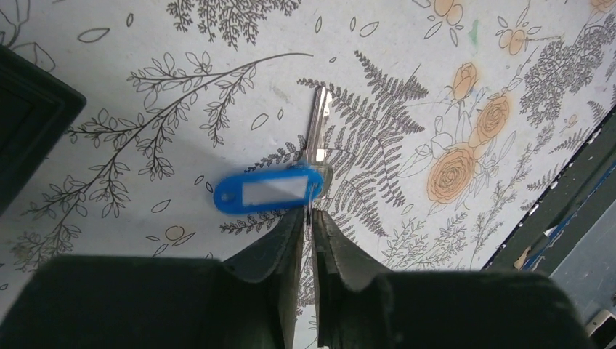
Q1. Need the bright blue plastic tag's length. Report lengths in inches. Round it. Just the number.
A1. 2

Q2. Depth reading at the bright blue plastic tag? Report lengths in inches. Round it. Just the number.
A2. 5

